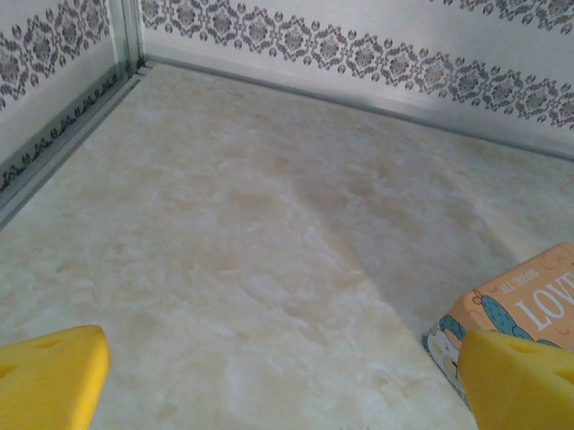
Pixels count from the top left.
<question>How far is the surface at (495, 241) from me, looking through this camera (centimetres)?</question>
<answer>approximately 43.5 cm</answer>
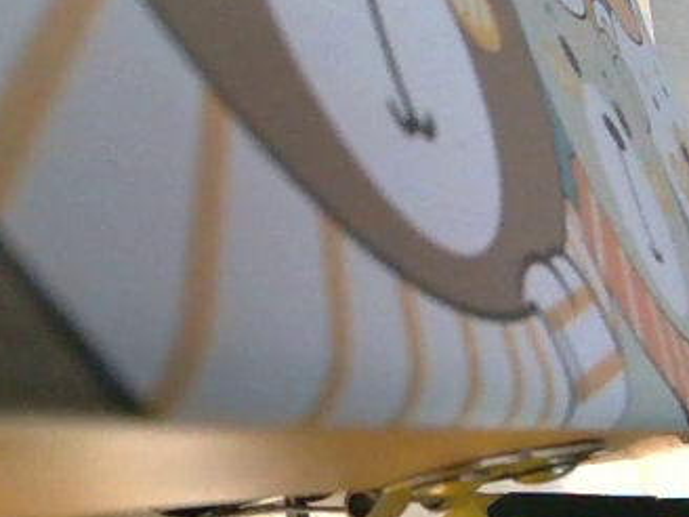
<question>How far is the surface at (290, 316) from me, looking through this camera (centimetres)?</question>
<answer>approximately 4.9 cm</answer>
